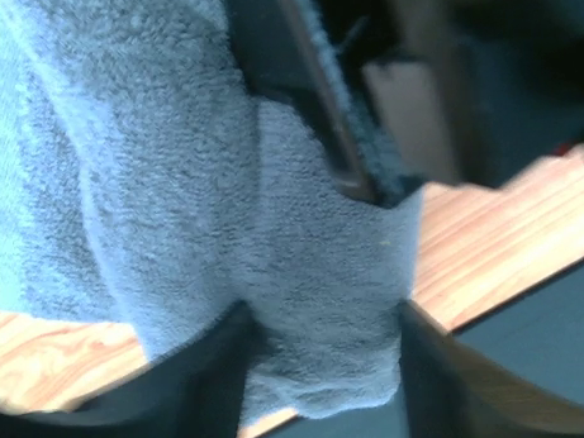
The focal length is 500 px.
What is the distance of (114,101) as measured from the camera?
4.31 inches

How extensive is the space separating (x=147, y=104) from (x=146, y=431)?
72 millimetres

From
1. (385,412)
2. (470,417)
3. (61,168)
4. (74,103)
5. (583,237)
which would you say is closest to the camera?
(470,417)

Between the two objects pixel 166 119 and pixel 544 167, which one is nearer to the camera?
pixel 166 119

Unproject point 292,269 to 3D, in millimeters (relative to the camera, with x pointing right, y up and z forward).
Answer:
(0, -13, 130)

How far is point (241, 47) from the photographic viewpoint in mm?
104

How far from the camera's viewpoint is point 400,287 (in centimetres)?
13.4

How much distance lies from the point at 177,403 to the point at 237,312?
56mm

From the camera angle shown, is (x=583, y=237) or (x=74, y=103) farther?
(x=583, y=237)

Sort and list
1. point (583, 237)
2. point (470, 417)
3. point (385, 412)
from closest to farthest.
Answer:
point (470, 417) < point (583, 237) < point (385, 412)

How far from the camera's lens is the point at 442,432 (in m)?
0.085

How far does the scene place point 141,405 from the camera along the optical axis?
0.074 m

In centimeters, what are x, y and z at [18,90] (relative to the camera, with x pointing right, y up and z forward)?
(-7.2, 3.4, 13.8)

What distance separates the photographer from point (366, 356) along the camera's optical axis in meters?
0.146

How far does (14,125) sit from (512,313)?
0.574ft

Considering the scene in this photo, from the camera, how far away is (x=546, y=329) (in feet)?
0.591

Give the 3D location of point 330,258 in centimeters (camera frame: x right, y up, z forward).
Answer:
(1.0, -1.0, 12.8)

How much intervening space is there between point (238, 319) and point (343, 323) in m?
0.032

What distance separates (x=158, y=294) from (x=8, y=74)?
7.0cm

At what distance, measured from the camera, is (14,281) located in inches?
6.30

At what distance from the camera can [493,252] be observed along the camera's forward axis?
174 mm

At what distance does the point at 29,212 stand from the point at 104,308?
0.120 feet

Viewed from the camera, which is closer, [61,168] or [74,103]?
[74,103]
